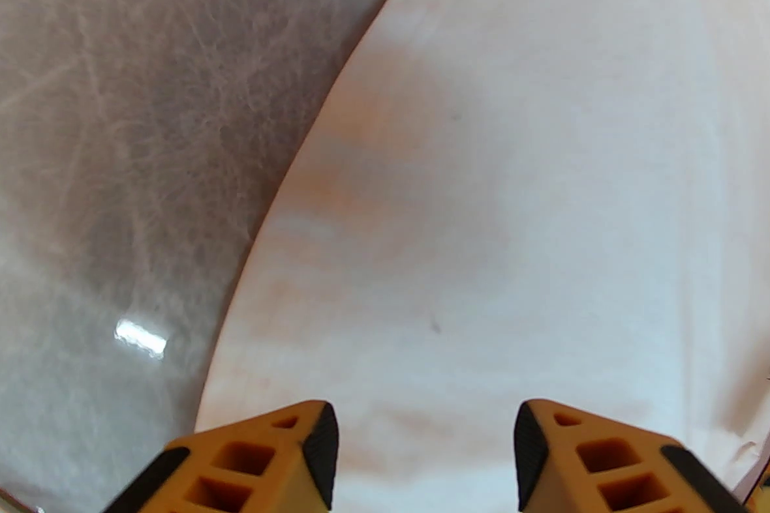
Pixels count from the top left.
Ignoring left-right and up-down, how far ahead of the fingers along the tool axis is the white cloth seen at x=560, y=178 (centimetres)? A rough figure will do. 9 cm.
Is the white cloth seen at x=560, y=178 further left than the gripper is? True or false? False.
